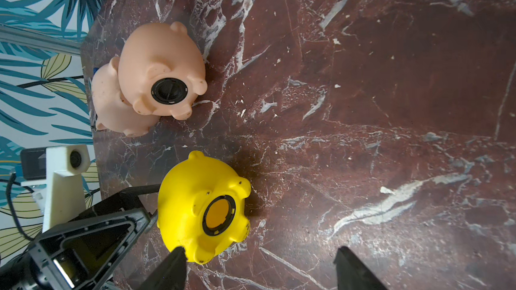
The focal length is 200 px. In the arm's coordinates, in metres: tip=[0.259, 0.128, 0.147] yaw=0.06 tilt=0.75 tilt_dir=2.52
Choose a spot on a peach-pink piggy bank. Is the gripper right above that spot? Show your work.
Peach-pink piggy bank: at (160, 71)
Spot straight below the gripper: (340, 192)
Gap right in the picture ≈ -0.171 m
Gap up in the picture ≈ 0.121 m
Picture right, in the arm's axes = (cos(yaw), sin(yaw)) = (cos(0.06), sin(0.06)) = (0.998, 0.060)
Picture up, in the arm's axes = (-sin(yaw), cos(yaw)) = (-0.060, 0.998)
Move = gap right * picture right + gap up * picture up = -0.171 * (0.998, 0.060) + 0.121 * (-0.060, 0.998) = (-0.178, 0.110) m
Goal = tip + move = (0.259, 0.128) + (-0.178, 0.110) = (0.081, 0.238) m
Length of the move = sqrt((-0.178)^2 + 0.110^2) = 0.209 m
Lined up (within 0.02 m)? 0.209 >= 0.02, so no
